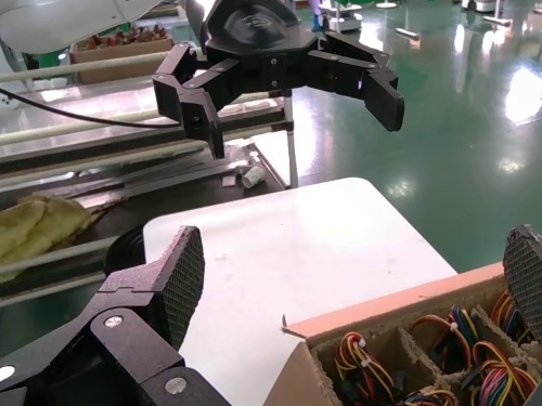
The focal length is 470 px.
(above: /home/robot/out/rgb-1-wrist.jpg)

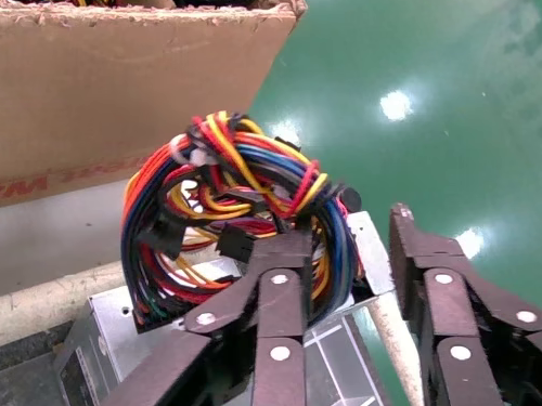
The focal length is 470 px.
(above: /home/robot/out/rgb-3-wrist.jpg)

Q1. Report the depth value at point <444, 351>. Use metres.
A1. 0.082 m

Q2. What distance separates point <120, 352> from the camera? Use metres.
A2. 0.240 m

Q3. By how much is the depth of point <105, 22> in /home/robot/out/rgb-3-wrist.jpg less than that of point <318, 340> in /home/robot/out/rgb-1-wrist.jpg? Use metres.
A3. 0.161 m

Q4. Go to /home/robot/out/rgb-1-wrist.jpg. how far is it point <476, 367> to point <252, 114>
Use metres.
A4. 0.990 m

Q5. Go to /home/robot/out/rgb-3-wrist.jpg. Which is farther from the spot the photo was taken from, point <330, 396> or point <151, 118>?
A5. point <330, 396>

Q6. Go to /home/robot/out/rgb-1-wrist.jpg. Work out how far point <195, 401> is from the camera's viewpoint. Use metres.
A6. 0.080 m

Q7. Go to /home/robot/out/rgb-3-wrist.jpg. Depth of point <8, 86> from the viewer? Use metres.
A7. 0.270 m

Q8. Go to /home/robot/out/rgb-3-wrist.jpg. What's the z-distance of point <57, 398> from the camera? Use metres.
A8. 0.345 m

